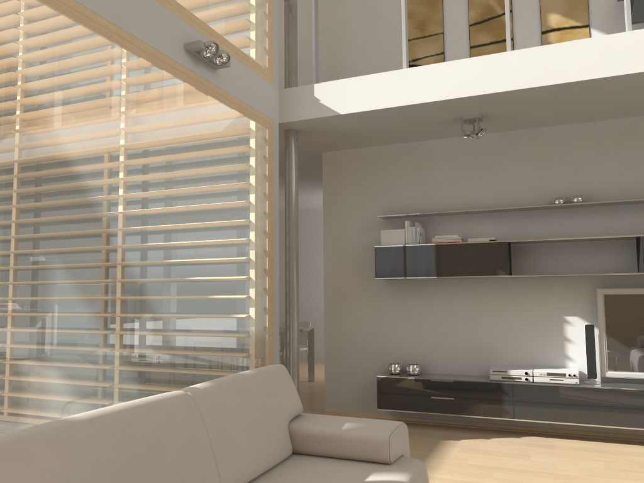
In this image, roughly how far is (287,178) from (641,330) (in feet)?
10.5

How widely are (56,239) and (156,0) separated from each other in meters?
1.66

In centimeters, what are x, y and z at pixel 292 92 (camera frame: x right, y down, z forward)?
(-26, -129, 483)

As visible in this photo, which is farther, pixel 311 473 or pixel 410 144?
pixel 410 144

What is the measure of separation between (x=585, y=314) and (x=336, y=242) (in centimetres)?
240

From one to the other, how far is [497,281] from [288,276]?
1.91 meters

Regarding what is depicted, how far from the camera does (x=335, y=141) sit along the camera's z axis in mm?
5446

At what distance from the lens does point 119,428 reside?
1.83m

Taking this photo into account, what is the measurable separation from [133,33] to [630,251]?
4.18 meters

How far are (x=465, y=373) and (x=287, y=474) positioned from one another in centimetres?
306

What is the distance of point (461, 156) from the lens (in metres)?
5.31

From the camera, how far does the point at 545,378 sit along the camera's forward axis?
463cm

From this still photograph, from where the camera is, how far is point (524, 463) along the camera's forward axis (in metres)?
3.98

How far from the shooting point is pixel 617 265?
4.73 meters

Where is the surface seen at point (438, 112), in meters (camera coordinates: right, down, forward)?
(0.96, -1.07, 4.60)

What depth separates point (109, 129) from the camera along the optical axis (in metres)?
2.98

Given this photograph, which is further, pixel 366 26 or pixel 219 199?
pixel 366 26

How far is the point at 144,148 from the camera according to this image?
10.6ft

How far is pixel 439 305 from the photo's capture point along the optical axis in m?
5.28

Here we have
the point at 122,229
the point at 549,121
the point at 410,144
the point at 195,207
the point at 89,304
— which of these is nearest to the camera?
the point at 89,304

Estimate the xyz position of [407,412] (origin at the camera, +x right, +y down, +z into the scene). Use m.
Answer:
(0.82, 1.63, 5.31)

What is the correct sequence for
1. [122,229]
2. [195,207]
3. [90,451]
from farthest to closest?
[195,207] > [122,229] > [90,451]

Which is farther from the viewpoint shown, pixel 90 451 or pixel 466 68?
pixel 466 68
